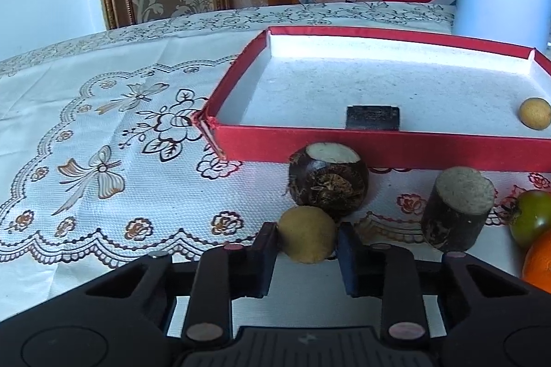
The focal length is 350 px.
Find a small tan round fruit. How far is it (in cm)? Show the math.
Pixel: (308, 233)
Edges: (307, 205), (307, 263)
Size in the image = 263 - 205 = 58 px
Actual size: about 2.6 cm
Distance = focal length * actual size / size in the image = 350 * 2.6 / 58 = 15.7 cm
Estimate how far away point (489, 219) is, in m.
0.178
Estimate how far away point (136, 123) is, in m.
0.268
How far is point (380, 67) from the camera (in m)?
0.341
